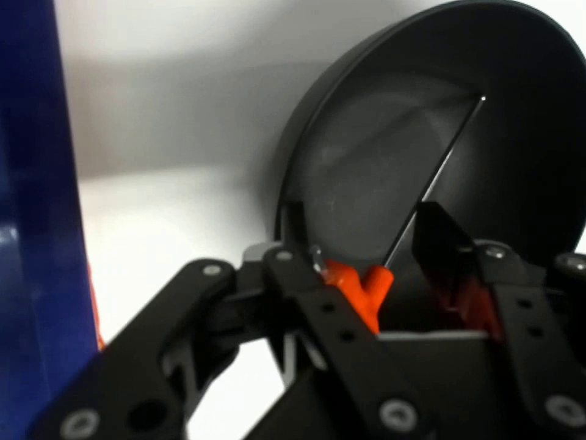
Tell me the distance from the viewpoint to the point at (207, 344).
11.3 centimeters from the camera.

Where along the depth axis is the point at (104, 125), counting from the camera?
I'd say 17.9 centimeters.

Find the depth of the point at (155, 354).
Its depth is about 8.9 centimeters.

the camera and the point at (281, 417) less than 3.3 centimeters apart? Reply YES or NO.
NO

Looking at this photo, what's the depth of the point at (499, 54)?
Looks like 21.3 centimeters.

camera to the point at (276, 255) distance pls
I'd say 12.4 centimeters.

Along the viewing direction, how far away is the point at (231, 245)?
It's about 21.6 centimeters away.

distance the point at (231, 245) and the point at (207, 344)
Approximately 10.5 centimeters.

